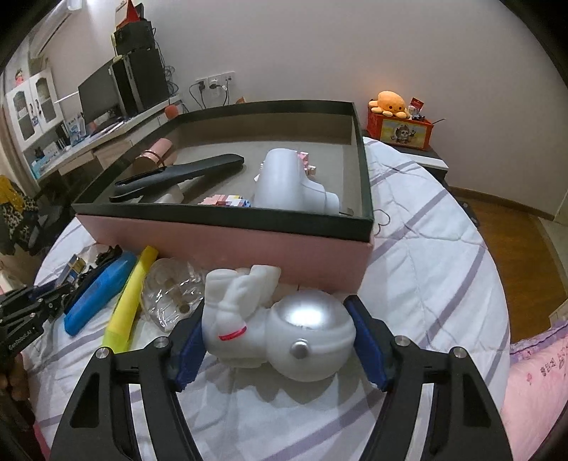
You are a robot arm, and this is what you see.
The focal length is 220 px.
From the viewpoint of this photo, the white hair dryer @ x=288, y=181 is 12.2 centimeters away.
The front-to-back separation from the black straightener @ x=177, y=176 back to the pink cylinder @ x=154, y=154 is 3.8 centimeters.
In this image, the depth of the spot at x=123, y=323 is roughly 10.8 centimeters.
